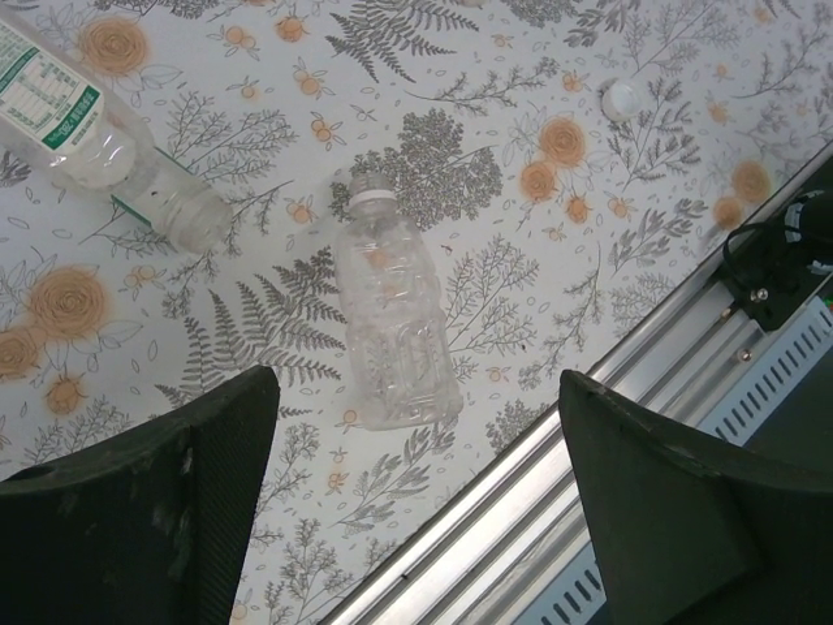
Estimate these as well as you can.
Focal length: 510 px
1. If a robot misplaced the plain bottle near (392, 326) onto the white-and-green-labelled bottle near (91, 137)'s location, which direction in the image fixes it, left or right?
Right
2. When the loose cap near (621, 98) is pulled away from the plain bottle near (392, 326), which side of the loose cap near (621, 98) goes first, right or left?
Right
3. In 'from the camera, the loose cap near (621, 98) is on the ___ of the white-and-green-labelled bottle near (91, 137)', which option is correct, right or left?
Right
